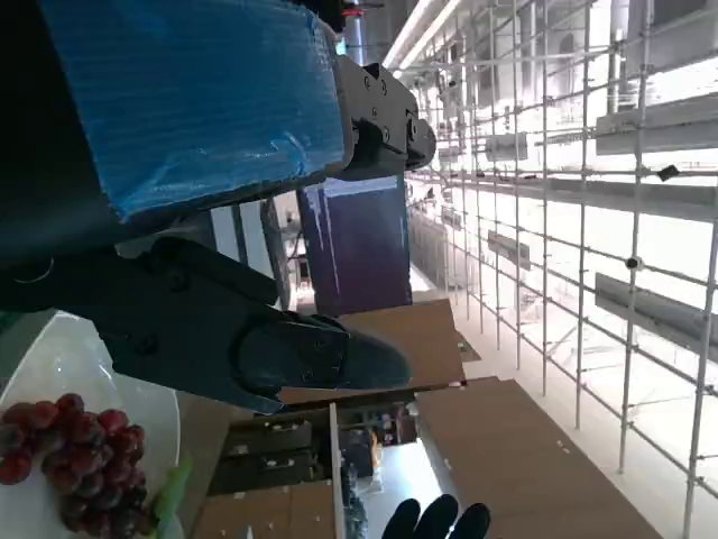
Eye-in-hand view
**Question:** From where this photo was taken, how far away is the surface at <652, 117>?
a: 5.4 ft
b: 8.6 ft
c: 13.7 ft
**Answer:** b

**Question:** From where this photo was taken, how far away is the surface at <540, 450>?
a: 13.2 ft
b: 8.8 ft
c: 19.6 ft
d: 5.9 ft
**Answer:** b

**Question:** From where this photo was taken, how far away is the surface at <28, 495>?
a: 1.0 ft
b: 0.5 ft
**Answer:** a

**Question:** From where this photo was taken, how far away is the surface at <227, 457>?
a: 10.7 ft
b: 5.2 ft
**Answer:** a

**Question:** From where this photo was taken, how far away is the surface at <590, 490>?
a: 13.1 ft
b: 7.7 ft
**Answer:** b

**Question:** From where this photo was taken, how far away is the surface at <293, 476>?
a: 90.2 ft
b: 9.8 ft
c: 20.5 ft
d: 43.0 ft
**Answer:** b

